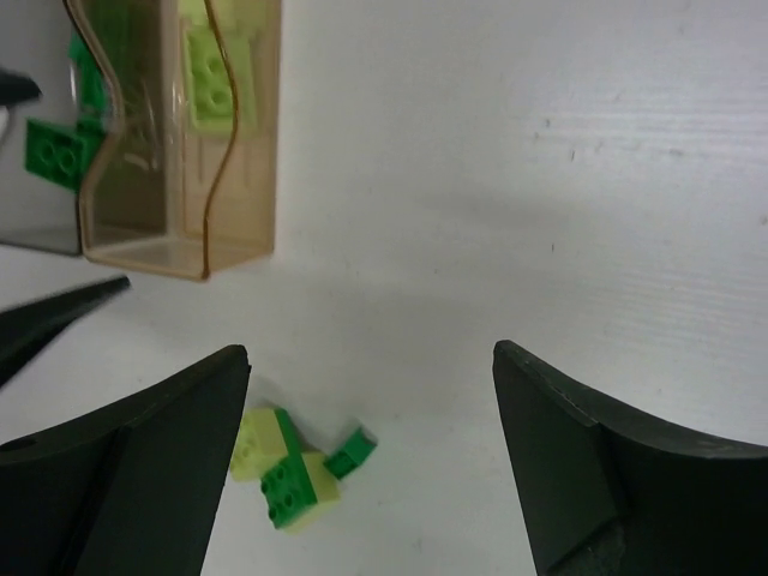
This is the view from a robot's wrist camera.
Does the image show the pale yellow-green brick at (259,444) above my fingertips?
Nope.

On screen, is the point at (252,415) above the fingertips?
Nope.

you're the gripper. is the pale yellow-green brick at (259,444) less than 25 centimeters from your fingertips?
Yep.

